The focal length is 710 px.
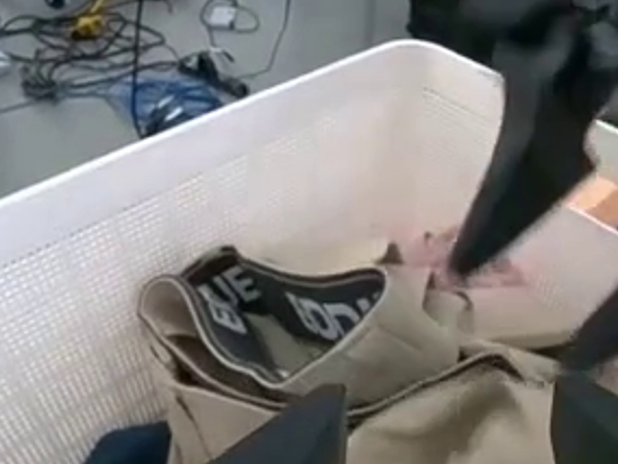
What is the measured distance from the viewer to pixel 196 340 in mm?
337

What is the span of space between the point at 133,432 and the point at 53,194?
13.8 cm

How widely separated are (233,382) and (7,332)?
0.101 meters

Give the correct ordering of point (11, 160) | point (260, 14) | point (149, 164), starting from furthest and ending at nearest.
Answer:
point (260, 14) → point (11, 160) → point (149, 164)

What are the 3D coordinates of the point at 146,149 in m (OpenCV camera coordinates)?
(-0.073, -0.037, 0.338)

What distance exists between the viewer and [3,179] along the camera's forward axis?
2003 millimetres

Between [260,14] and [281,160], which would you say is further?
[260,14]

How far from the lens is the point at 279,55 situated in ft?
8.262

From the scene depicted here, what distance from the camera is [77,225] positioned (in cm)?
32.8

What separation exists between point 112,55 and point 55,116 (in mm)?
370

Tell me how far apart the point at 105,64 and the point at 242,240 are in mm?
2225

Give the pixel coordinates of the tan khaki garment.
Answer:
(431, 441)

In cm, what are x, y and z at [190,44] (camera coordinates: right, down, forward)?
(-40.1, -64.5, 257.9)

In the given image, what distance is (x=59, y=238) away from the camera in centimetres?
32.4

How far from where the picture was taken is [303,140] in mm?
397

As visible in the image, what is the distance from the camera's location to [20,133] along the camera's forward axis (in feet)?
7.152

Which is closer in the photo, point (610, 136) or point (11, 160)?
point (610, 136)

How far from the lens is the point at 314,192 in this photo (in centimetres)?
41.6
